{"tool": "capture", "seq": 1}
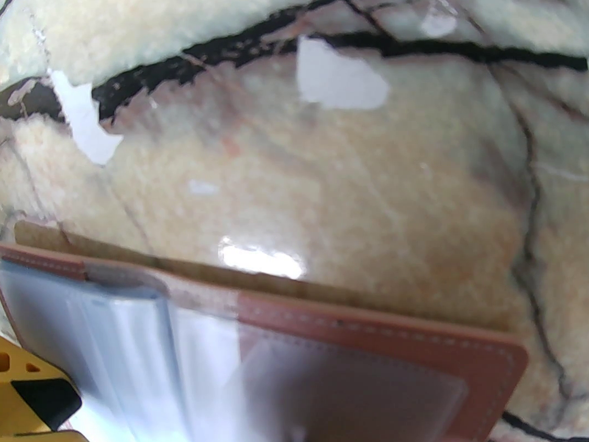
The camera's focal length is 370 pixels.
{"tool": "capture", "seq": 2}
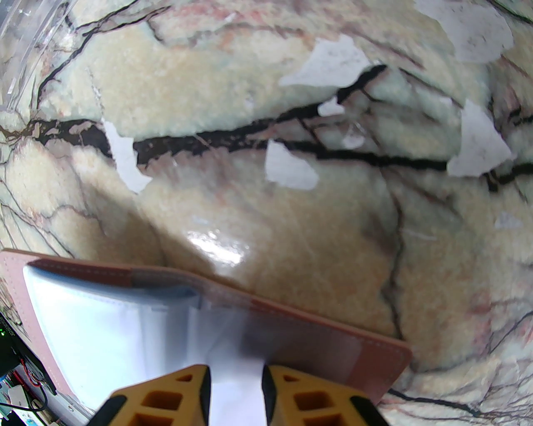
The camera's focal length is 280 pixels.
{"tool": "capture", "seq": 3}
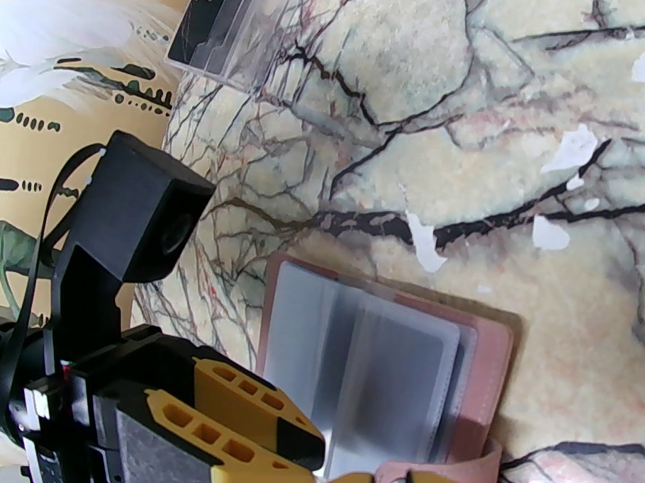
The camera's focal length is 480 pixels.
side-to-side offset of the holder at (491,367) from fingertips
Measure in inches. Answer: 1.2 to the right
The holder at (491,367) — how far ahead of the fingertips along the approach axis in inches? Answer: 2.2
